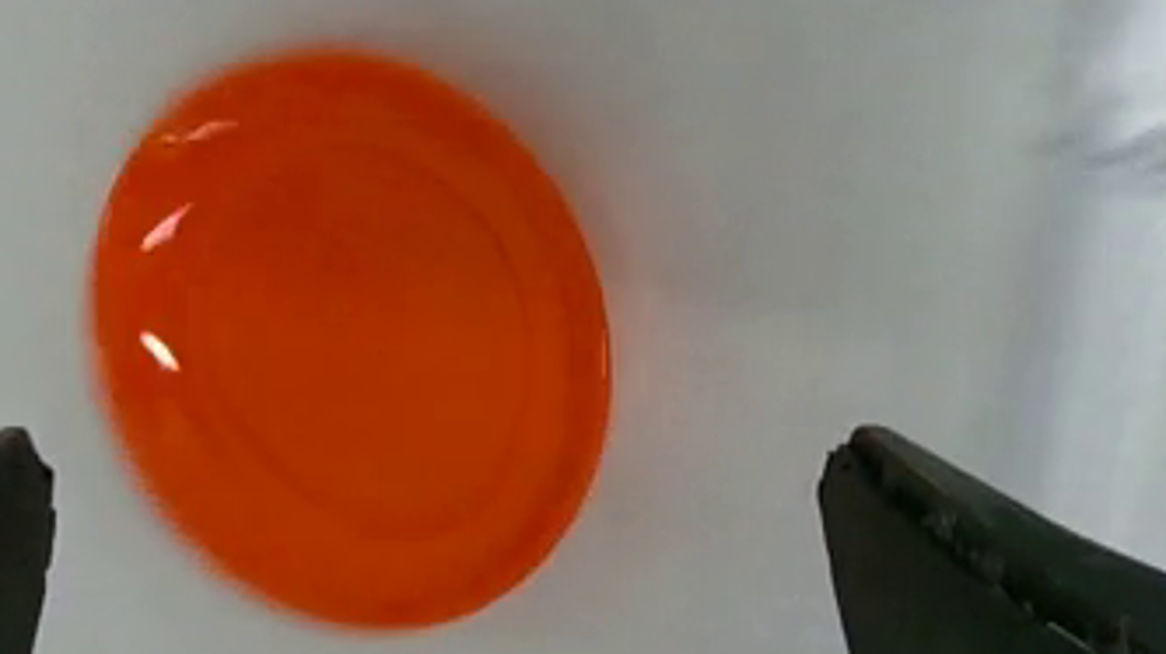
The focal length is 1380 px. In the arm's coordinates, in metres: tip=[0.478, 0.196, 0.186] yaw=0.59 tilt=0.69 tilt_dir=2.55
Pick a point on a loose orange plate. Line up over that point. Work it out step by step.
Loose orange plate: pixel (355, 337)
Going straight down, the gripper lands at: (681, 170)
Offset right in the image ≈ -0.082 m
Offset up in the image ≈ -0.046 m
Image right, in the arm's axes = (cos(yaw), sin(yaw)) = (cos(0.59), sin(0.59)) = (0.831, 0.556)
Image up, in the arm's axes = (-sin(yaw), cos(yaw)) = (-0.556, 0.831)
Move = offset right · image right + offset up · image up = -0.082 · (0.831, 0.556) + (-0.046) · (-0.556, 0.831) = (-0.043, -0.084) m
Target = tip + move = (0.478, 0.196) + (-0.043, -0.084) = (0.435, 0.112) m
Distance to move = √((-0.043)² + (-0.084)²) = 0.094 m
Already lined up (within 0.02 m)? 0.094 ≥ 0.02, so no
